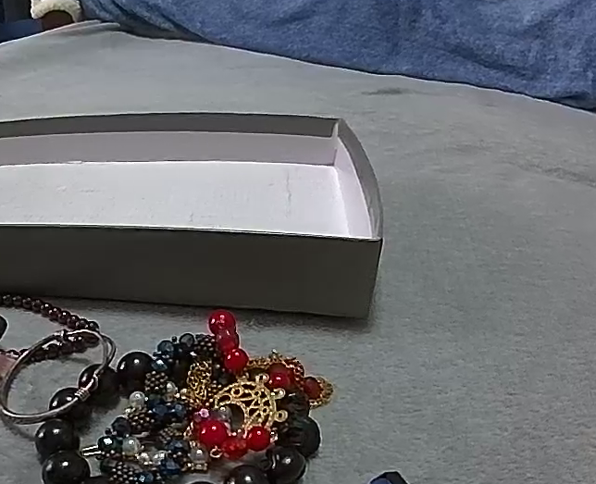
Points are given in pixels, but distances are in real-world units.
The spot at 311,345 lies at a distance from the spot at 566,48 of about 0.87 m.
Of the spot at 446,464 and the spot at 32,286, the one nearer the lens is the spot at 446,464.
For the spot at 231,73 versus the spot at 140,375, closer to the camera is the spot at 140,375.
The camera is separated from the spot at 566,48 by 0.86 m.
The vector from the spot at 559,25 to the spot at 446,464 has a length of 0.93 m.
The range from the camera to the spot at 559,25 is 0.87 m.
In camera coordinates, the spot at 311,345 has a depth of 0.23 m.
The straight-line distance between the spot at 140,375 and the spot at 231,73 is 0.63 m.
